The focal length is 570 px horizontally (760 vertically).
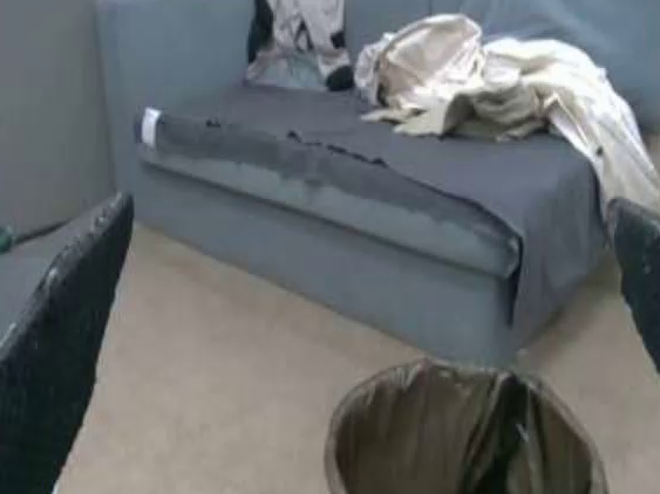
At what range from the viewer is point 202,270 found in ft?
5.15

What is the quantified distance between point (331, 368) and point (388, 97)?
0.71 m

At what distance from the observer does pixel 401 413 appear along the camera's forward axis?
2.105 feet

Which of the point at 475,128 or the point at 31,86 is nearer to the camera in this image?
the point at 475,128

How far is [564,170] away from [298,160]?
1.841 feet

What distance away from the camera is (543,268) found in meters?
1.08

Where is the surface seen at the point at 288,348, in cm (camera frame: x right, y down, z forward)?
(-8.7, 16.3, 124.1)

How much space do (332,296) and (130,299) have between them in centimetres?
50.8

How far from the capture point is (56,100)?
5.887 feet

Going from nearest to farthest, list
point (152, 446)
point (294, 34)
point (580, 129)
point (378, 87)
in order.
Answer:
point (152, 446) → point (580, 129) → point (378, 87) → point (294, 34)

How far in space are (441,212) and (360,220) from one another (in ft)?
0.66

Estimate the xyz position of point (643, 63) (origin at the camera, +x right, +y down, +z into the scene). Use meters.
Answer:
(0.760, -0.335, 1.418)

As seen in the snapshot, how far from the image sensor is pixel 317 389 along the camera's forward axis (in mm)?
1119

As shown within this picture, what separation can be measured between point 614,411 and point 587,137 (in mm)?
453

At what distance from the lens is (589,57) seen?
1436mm

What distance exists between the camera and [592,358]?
46.53 inches

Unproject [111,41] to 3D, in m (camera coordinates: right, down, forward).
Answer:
(-0.688, -0.487, 1.778)

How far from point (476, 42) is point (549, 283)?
579 millimetres

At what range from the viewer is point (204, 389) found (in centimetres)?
112.4

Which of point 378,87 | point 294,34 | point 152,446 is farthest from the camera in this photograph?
point 294,34

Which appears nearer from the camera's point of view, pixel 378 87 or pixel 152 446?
pixel 152 446

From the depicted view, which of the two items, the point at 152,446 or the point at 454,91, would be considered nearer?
the point at 152,446

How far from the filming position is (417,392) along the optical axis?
643 millimetres
